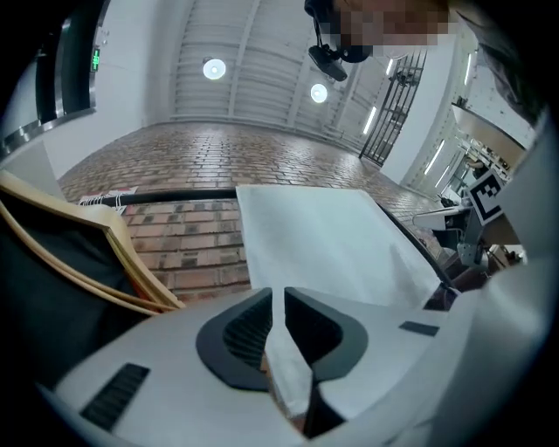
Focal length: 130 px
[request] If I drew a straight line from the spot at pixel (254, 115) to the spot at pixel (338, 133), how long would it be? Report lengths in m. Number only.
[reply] 3.117
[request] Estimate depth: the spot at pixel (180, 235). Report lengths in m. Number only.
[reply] 0.374
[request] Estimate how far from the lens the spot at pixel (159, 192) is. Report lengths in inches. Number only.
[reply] 8.7
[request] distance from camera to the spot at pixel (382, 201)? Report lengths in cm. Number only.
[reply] 109.7
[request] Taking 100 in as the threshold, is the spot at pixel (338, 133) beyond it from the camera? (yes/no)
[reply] yes
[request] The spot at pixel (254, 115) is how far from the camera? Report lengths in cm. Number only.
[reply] 332.3
